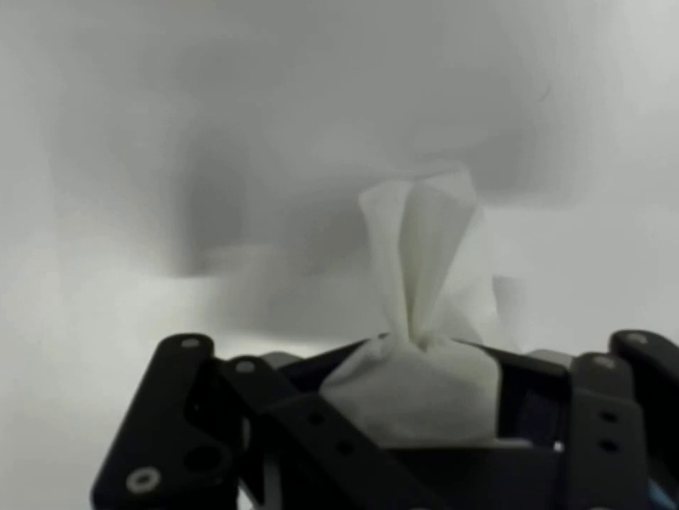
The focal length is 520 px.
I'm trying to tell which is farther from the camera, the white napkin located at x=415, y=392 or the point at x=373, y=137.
The point at x=373, y=137 is deeper.
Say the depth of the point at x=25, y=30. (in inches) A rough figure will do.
Roughly 5 in from the viewpoint.
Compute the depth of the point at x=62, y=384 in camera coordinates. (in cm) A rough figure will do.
Roughly 17 cm from the viewpoint.
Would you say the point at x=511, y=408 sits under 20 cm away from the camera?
Yes
